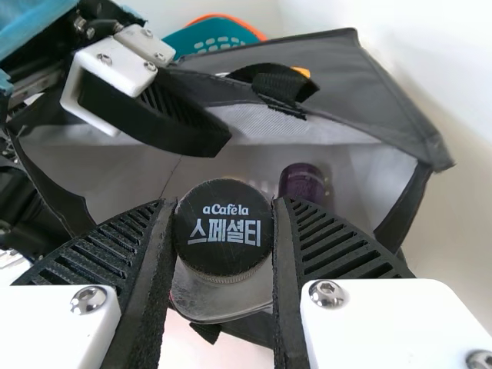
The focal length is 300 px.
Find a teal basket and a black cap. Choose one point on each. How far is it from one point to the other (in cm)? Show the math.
Teal basket: pixel (214, 34), depth: about 73.4 cm
Black cap: pixel (223, 223), depth: about 10.7 cm
Gap across the image: about 38.7 cm
Depth gap = 73.4 - 10.7 = 62.7 cm
Straight-line distance = sqrt(gap across the image^2 + depth gap^2) = sqrt(38.7^2 + 62.7^2) = 73.7 cm
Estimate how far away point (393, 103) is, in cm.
22.0
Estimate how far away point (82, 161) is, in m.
0.23
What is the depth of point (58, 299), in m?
0.06
